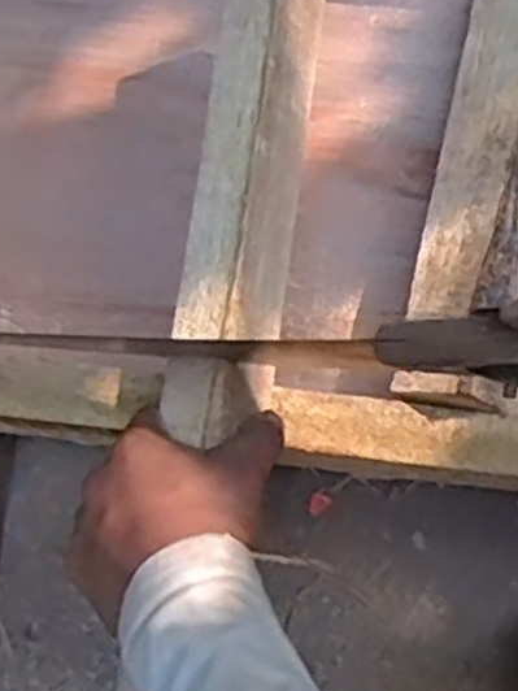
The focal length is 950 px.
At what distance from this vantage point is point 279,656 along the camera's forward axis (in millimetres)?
406

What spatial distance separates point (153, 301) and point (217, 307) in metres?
0.14

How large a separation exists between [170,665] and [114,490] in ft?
0.32

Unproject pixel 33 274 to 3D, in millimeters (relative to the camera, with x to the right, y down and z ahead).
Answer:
(-154, -49, 661)

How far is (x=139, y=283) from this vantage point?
0.65 m

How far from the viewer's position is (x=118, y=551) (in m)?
0.45

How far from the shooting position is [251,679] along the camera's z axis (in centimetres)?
37.8

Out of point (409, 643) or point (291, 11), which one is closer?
point (291, 11)

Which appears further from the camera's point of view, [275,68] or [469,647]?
[469,647]

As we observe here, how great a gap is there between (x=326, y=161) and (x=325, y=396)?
0.19 m

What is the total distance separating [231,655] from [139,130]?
15.76 inches

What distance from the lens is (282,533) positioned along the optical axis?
629mm

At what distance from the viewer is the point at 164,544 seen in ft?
1.45

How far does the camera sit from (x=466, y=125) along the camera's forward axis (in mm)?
598

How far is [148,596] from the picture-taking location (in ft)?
1.41

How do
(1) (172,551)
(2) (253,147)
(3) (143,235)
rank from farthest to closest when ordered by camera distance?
(3) (143,235) → (2) (253,147) → (1) (172,551)

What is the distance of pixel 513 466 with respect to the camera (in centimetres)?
53.5

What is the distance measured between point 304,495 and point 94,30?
1.220 ft

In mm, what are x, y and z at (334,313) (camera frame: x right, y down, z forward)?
(50, -21, 623)

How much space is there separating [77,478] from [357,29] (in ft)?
1.24

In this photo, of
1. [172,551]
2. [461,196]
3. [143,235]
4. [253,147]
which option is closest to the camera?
[172,551]

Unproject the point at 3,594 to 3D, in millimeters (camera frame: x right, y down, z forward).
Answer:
(-167, 162, 639)

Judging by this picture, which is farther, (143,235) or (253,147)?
(143,235)
